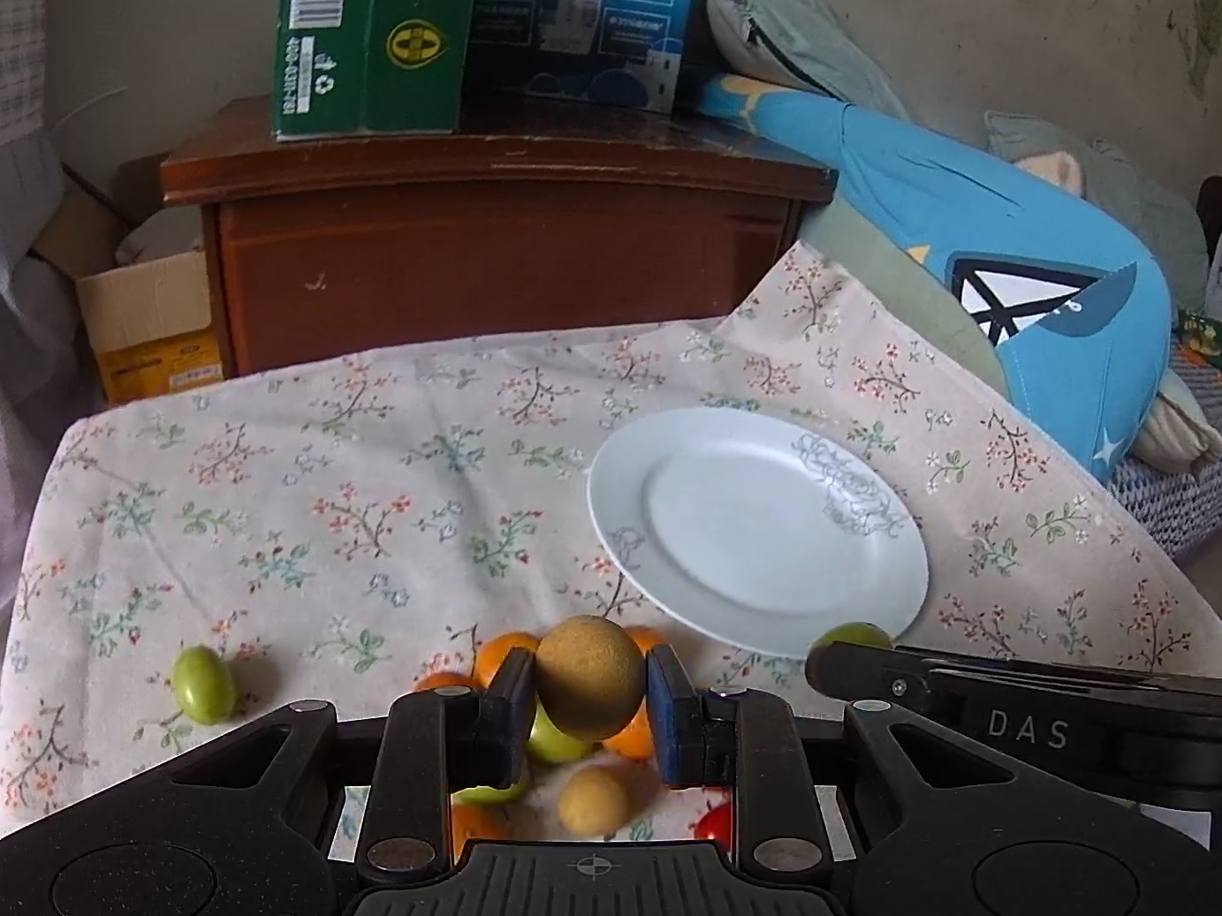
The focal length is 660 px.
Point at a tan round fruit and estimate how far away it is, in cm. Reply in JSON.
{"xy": [587, 660], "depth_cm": 14.0}
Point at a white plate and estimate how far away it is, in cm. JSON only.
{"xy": [749, 525], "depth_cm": 37.5}
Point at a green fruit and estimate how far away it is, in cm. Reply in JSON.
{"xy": [204, 688], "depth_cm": 22.5}
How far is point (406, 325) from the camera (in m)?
0.44
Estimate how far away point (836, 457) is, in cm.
42.6
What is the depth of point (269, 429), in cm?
38.2
